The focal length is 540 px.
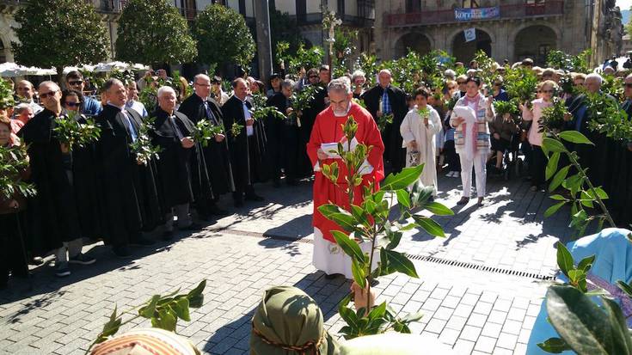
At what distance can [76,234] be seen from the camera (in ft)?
19.7

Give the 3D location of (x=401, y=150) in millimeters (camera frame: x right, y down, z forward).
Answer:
(1644, -515, 10336)

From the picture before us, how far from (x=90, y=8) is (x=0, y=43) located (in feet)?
24.4

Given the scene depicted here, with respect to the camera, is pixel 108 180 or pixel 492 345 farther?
pixel 108 180

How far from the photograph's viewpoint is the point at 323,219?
212 inches

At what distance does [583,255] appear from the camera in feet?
8.03

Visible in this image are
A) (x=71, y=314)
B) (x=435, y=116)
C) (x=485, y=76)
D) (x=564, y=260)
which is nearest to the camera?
(x=564, y=260)

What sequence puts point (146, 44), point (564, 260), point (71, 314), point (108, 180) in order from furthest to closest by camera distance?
point (146, 44), point (108, 180), point (71, 314), point (564, 260)

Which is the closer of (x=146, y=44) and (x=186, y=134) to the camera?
(x=186, y=134)

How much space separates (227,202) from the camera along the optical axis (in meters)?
9.19

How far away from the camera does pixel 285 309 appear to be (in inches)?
62.1

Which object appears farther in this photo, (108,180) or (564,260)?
(108,180)

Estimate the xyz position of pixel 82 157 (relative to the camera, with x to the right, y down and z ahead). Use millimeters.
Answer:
(-2674, -227, 6141)

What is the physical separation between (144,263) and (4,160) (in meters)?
1.92

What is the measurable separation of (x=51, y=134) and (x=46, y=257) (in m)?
1.76

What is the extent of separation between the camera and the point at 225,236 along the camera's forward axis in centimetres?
721

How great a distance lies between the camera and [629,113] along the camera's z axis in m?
6.93

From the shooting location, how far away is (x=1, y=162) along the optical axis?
197 inches

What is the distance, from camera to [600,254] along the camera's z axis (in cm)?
239

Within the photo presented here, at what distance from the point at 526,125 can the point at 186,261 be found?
21.8 feet

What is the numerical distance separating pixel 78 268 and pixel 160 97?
2.41 m

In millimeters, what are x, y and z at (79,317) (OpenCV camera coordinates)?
(-2154, 1277, 4875)

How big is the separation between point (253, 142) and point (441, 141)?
396cm
